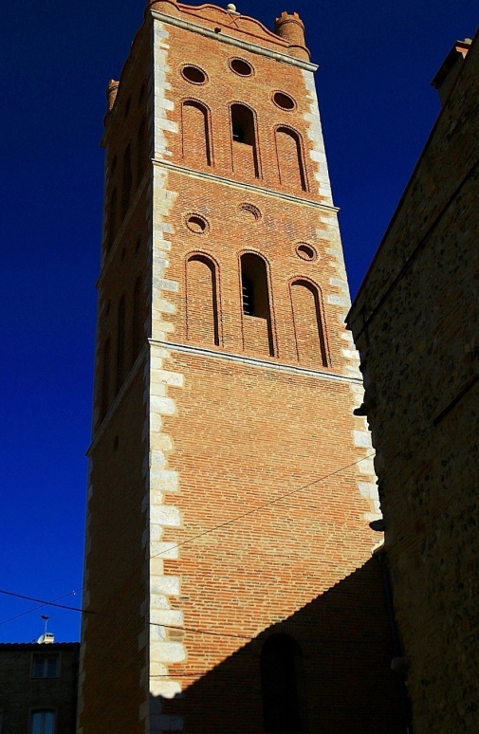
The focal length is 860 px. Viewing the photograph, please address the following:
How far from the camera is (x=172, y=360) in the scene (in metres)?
14.9

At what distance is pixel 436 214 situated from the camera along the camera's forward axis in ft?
27.6

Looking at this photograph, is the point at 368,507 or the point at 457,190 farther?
the point at 368,507

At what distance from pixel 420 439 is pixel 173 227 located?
1015cm

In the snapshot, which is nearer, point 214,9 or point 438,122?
point 438,122

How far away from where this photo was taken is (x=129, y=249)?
62.3 ft

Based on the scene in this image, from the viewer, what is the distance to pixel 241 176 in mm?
19075

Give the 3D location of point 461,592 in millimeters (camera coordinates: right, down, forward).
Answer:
(1846, 1874, 7062)

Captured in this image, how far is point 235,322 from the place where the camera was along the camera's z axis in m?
16.2

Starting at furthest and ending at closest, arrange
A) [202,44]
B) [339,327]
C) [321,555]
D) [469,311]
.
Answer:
[202,44] > [339,327] > [321,555] > [469,311]

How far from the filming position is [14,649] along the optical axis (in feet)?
89.6

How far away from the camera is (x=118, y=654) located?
1307 centimetres

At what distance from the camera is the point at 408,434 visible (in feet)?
27.3

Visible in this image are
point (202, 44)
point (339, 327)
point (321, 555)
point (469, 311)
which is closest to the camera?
point (469, 311)

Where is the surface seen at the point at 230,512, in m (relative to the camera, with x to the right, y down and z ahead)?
(-0.13, 2.27, 13.37)

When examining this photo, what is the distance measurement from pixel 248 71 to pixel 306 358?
9527 mm

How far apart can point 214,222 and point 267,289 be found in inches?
74.0

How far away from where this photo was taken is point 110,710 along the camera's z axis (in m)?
12.9

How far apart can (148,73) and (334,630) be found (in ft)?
46.9

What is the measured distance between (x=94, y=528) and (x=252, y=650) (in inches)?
203

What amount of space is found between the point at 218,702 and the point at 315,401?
19.1ft

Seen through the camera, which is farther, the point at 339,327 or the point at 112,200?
the point at 112,200

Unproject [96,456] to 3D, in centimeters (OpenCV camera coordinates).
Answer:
(-287, 180, 1736)
